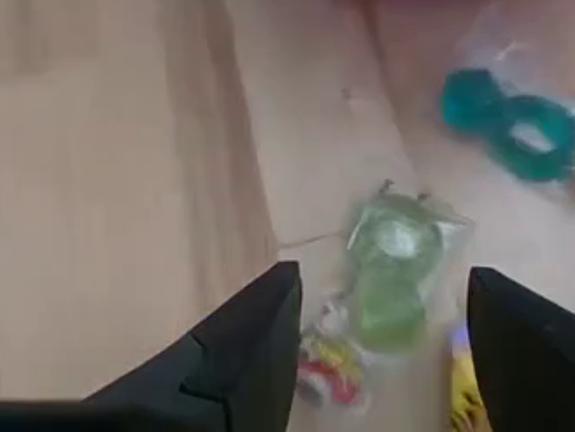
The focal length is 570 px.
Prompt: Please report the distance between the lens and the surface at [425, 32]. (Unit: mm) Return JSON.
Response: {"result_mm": 177}

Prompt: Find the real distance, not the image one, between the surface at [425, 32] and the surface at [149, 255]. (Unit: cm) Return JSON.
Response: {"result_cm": 11.2}

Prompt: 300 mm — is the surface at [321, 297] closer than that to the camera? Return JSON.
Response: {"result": true}

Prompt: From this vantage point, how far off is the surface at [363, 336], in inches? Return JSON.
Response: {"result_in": 6.4}

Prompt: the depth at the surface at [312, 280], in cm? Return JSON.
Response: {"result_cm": 16.9}

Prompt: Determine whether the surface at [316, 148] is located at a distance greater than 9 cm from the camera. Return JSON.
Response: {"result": true}

